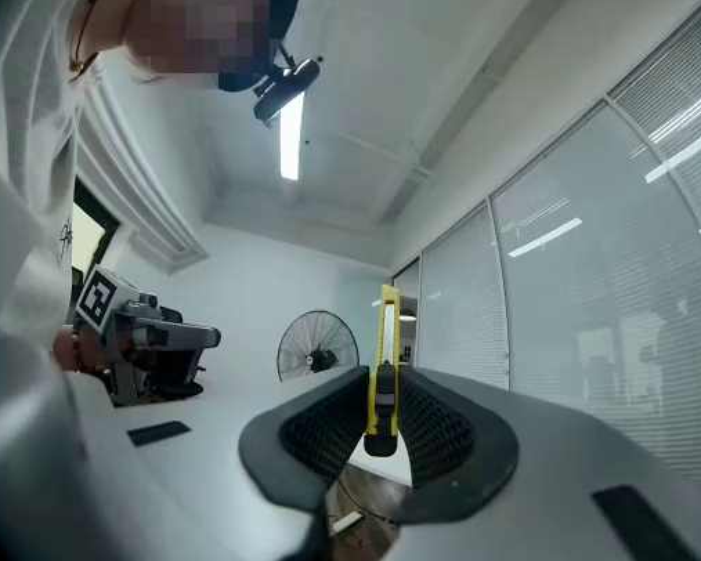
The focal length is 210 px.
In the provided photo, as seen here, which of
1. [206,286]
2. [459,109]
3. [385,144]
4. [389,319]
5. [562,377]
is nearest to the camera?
[389,319]

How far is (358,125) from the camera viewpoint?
2095 mm

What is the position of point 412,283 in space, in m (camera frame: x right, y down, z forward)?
(0.860, 0.056, 2.804)

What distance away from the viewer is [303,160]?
8.872ft

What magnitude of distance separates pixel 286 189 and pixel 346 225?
1.121m

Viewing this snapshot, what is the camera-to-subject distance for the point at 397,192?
2.882 metres

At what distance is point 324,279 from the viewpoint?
3.069m

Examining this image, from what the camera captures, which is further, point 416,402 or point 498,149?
point 498,149

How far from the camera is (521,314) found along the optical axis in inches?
38.38

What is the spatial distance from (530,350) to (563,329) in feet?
0.745

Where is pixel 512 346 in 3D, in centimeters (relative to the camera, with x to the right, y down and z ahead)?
(94.2, 41.8, 99.5)

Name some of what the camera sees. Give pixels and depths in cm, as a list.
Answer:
- yellow utility knife (383,357): 11.6 cm

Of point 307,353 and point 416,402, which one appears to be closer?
point 416,402

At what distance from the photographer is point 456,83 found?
1.309 metres

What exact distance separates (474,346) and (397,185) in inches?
92.95

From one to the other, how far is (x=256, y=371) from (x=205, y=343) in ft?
8.965

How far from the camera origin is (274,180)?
3.051 m

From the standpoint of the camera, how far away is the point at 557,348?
0.708 meters
